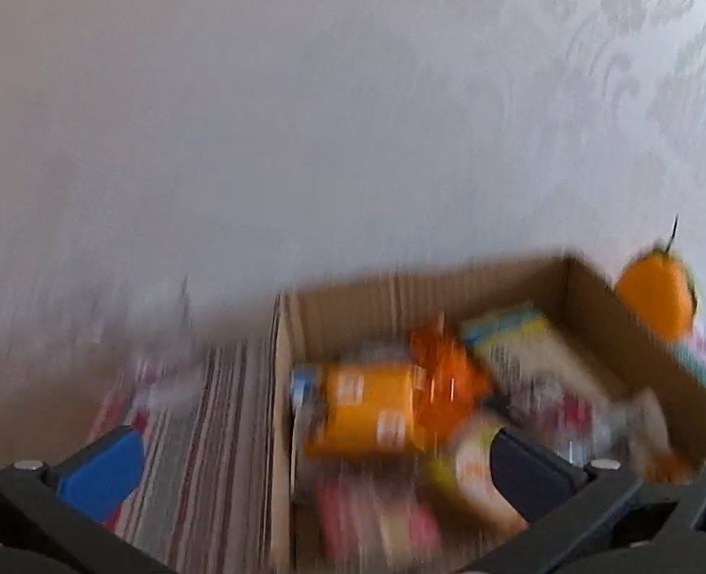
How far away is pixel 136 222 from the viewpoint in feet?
1.374

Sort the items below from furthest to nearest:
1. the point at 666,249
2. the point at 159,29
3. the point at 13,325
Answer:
the point at 13,325 → the point at 666,249 → the point at 159,29

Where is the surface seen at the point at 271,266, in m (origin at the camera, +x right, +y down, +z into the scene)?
(-0.068, -0.017, 0.446)

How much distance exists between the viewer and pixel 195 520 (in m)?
0.293

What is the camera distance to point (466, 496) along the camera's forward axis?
0.246 m

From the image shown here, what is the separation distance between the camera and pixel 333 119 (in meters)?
0.405

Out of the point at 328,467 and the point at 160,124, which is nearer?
the point at 328,467

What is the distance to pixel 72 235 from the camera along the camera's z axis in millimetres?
416

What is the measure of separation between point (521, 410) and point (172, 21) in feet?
1.209

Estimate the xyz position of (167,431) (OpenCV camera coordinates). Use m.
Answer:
(-0.140, 0.109, 0.378)

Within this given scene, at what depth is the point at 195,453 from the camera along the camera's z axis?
0.352 meters

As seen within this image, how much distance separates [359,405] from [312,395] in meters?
0.068

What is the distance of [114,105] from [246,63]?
0.111 metres

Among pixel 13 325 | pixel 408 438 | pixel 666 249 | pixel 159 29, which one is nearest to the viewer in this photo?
pixel 408 438

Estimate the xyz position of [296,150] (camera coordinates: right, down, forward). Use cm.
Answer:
(-4.3, -10.8, 41.2)

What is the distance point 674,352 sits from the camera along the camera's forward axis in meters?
0.283

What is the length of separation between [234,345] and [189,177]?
0.154m

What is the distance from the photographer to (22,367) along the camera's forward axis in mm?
454

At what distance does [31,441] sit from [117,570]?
1.793 feet

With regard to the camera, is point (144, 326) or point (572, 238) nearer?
point (144, 326)

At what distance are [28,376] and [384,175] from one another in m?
0.392

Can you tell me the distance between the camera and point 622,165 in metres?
0.443
